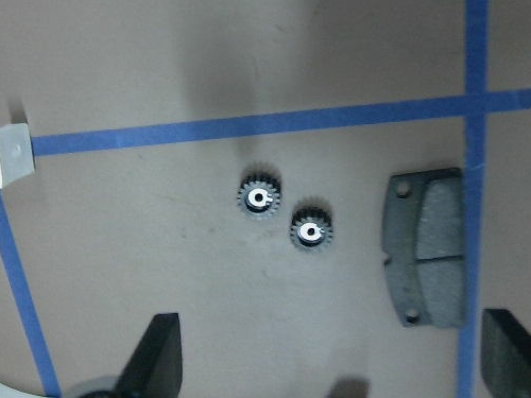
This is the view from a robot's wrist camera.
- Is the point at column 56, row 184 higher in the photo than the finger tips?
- Yes.
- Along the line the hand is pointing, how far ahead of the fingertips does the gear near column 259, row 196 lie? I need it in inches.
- Around 3 in to go.
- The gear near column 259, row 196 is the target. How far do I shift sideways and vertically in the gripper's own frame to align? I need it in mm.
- Move the gripper 28 mm left and 22 mm up.
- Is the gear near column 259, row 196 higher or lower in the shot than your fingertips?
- In the shot, the gear near column 259, row 196 appears higher than the fingertips.
